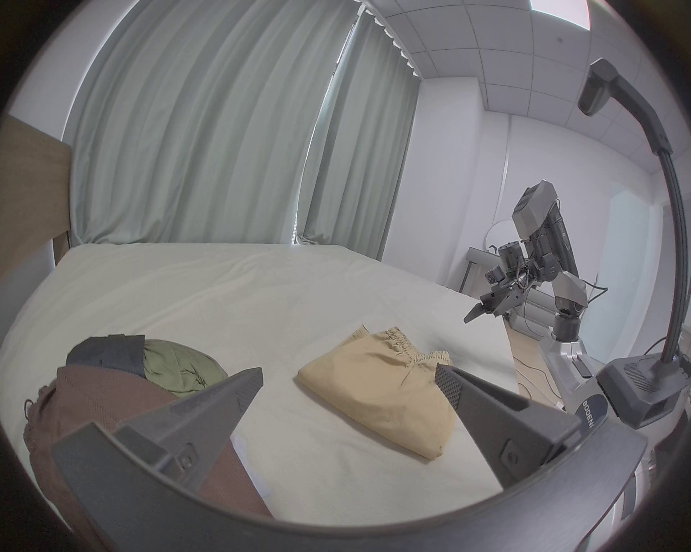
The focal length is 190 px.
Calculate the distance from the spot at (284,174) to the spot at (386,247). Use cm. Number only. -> 157.8
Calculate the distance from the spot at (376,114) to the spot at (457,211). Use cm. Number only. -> 137.3
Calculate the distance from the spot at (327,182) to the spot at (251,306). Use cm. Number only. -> 127.6
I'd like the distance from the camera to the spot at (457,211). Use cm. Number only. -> 190.3
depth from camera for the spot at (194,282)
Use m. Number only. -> 0.477
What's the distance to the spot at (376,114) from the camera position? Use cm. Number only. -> 146.8
